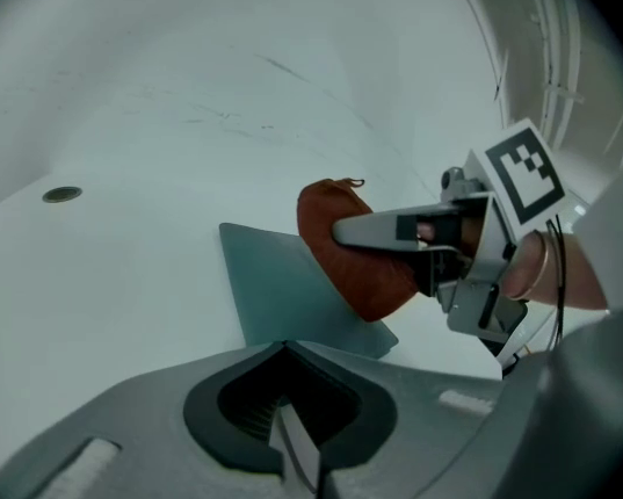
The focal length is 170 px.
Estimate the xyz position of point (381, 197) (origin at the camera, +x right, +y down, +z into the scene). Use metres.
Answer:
(0.255, -0.188, 0.617)

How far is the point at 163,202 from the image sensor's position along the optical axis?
0.719ft

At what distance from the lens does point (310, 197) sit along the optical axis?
0.584 feet

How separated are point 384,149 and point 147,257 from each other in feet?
2.078

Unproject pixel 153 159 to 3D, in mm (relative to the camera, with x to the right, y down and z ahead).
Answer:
(-297, -180, 238)

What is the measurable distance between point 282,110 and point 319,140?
11.5 cm

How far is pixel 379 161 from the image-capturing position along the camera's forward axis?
20.61 inches

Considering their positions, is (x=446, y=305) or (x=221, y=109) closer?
(x=446, y=305)

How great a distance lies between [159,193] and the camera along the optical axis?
234 millimetres

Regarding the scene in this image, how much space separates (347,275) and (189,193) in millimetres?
317

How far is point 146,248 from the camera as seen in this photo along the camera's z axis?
14.0cm

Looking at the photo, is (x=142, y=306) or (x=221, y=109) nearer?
(x=142, y=306)

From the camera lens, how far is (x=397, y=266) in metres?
0.147

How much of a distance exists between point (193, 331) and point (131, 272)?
0.275ft

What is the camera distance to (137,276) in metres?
0.112

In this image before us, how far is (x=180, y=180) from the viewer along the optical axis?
0.287 meters

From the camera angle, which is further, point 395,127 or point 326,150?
point 395,127

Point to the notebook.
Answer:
(281, 291)

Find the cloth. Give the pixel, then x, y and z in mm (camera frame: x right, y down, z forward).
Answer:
[350,253], at (36, 4, 161)
